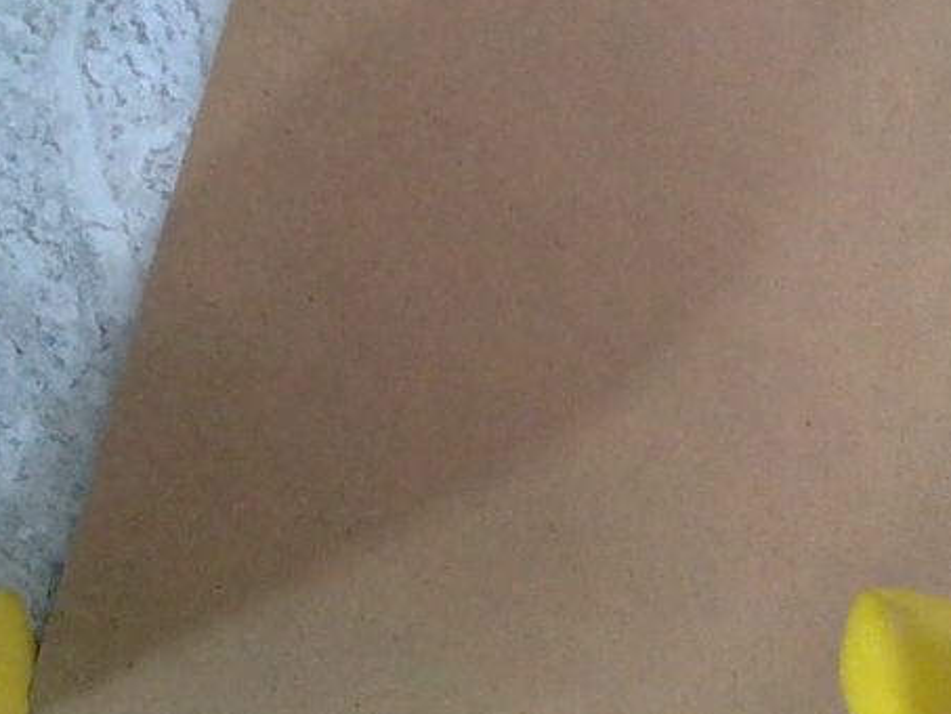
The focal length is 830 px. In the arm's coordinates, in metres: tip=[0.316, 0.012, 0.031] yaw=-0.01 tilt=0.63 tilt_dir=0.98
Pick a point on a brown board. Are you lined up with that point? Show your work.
Brown board: pixel (614, 313)
Spot straight below the gripper: (388, 602)
Offset right in the image ~ 0.034 m
Offset up in the image ~ 0.038 m
Image right, in the arm's axes = (cos(yaw), sin(yaw)) = (cos(-0.01), sin(-0.01)) = (1.000, -0.010)
Image up, in the arm's axes = (-sin(yaw), cos(yaw)) = (0.010, 1.000)
Move = offset right * image right + offset up * image up = 0.034 * (1.000, -0.010) + 0.038 * (0.010, 1.000) = (0.034, 0.038) m
New position = tip + move = (0.316, 0.012) + (0.034, 0.038) = (0.350, 0.050) m
Distance to move = sqrt(0.034**2 + 0.038**2) = 0.051 m
Lined up (within 0.02 m)? 0.051 >= 0.02, so no
